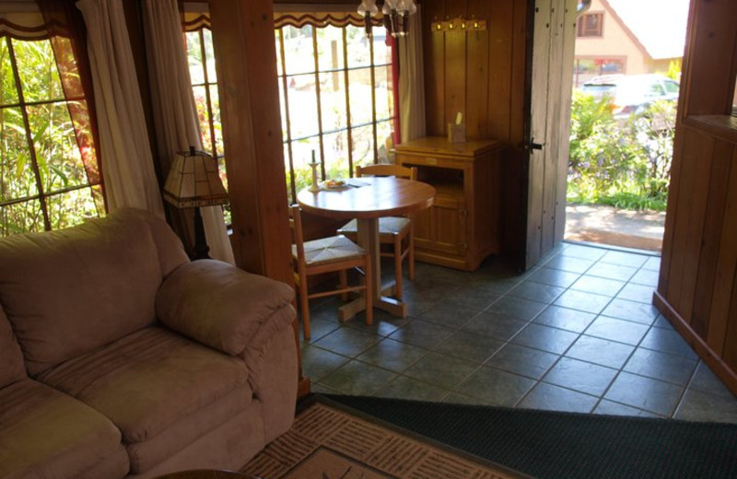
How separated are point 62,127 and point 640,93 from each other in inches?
249

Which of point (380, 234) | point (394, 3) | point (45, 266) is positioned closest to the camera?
point (45, 266)

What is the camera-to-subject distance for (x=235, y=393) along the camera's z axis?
2357 mm

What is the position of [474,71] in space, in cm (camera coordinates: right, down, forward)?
(81, -128, 462)

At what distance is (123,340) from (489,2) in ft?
11.1

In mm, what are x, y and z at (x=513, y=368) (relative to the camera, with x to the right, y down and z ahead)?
(752, 666, 3154)

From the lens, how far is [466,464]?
7.96 ft

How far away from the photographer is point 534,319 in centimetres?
370

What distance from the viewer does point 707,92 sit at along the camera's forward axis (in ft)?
10.6

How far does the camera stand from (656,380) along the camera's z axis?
2982 millimetres

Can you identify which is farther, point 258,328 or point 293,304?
point 293,304

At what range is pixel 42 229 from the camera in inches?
114

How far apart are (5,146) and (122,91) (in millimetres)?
561

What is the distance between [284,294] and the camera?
2.55 m

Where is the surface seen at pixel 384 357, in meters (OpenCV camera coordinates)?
(0.09, 0.64, 3.31)

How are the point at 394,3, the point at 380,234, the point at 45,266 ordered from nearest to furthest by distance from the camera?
the point at 45,266
the point at 394,3
the point at 380,234

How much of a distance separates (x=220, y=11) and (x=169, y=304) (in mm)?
1260

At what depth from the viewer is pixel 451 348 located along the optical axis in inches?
133

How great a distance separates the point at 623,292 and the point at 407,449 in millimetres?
2173

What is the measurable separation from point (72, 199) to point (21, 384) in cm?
103

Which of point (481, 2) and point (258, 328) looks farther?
point (481, 2)

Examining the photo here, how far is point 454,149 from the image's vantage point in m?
4.32
